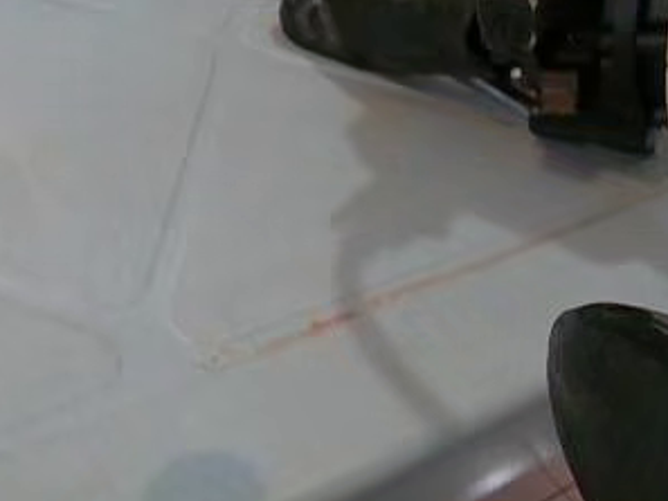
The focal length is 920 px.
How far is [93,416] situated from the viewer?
0.158 meters

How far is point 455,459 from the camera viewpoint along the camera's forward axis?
0.589ft

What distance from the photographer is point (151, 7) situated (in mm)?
262

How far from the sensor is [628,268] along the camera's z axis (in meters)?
0.212

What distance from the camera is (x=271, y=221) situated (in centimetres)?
20.4

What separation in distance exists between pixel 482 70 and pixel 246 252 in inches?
2.89

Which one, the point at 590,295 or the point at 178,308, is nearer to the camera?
the point at 178,308

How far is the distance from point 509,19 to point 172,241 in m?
0.086

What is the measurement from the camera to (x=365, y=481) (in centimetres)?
16.4

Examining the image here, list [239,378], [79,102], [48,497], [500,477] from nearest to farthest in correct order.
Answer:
[48,497]
[239,378]
[500,477]
[79,102]

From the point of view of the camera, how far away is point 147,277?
18.5 centimetres

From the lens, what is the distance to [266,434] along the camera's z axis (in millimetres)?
163

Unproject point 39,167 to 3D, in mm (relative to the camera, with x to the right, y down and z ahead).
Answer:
(-67, -19, 204)

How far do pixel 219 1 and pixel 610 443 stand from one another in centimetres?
20.9

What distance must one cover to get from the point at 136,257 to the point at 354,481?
0.065 meters

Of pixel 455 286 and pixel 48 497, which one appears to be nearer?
pixel 48 497

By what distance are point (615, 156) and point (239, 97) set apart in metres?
0.095

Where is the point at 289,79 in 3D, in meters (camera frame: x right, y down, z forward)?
(-0.012, -0.046, 0.246)

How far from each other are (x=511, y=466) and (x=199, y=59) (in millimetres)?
130

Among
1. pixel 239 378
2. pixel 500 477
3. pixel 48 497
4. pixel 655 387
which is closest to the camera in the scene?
pixel 655 387

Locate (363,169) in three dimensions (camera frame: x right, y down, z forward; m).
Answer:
(0.006, -0.019, 0.222)

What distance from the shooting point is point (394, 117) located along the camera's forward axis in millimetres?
240

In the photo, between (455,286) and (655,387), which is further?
(455,286)
